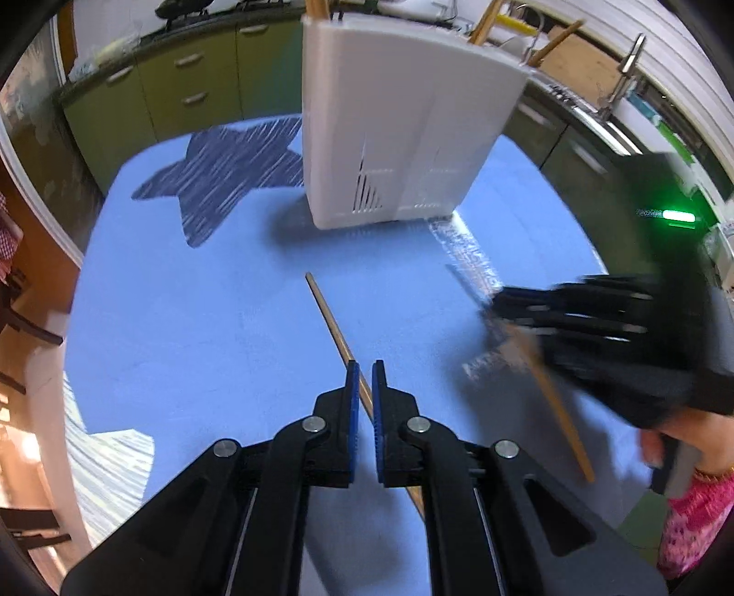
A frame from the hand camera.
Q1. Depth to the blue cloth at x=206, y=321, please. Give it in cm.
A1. 17.3 cm

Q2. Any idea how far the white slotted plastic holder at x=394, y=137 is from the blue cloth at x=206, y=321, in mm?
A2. 172 mm

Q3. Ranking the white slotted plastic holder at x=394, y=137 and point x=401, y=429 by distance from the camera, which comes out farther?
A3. The white slotted plastic holder at x=394, y=137

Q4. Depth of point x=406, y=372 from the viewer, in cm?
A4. 17.8 cm

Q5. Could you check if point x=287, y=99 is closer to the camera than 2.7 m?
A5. Yes

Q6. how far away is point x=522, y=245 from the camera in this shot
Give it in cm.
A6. 25.1 cm

